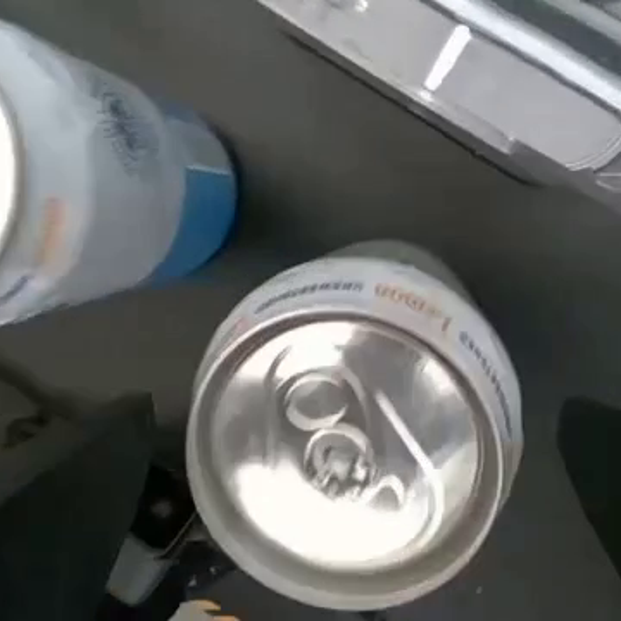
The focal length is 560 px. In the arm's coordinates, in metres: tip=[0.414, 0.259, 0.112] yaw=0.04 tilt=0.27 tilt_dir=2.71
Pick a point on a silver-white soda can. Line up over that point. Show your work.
Silver-white soda can: pixel (345, 452)
Going straight down, the gripper lands at: (359, 408)
Error right in the picture ≈ 0.000 m
Error up in the picture ≈ -0.003 m
Picture right, in the arm's axes = (cos(yaw), sin(yaw)) = (cos(0.04), sin(0.04)) = (0.999, 0.040)
Picture up, in the arm's axes = (-sin(yaw), cos(yaw)) = (-0.040, 0.999)
Move = error right × picture right + error up × picture up = 0.000 × (0.999, 0.040) + (-0.003) × (-0.040, 0.999) = (0.000, -0.003) m
New position = tip + move = (0.414, 0.259) + (0.000, -0.003) = (0.414, 0.256) m
Distance to move = √(0.000² + (-0.003)²) = 0.003 m
Lined up already (within 0.02 m)? 0.003 < 0.02, so yes
